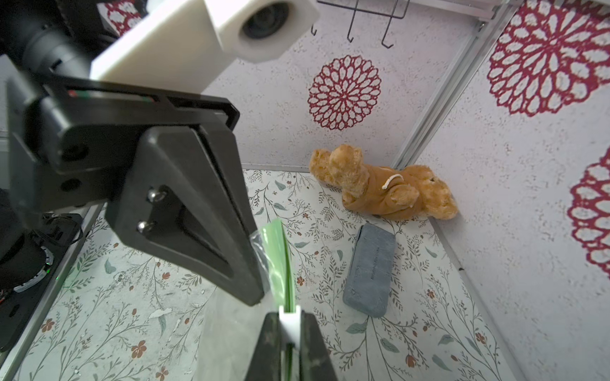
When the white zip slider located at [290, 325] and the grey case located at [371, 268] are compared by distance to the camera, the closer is the white zip slider.
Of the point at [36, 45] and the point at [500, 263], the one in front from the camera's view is the point at [36, 45].
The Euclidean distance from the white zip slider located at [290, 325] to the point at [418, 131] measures 67.6 cm.
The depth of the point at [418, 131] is 65.7 cm.
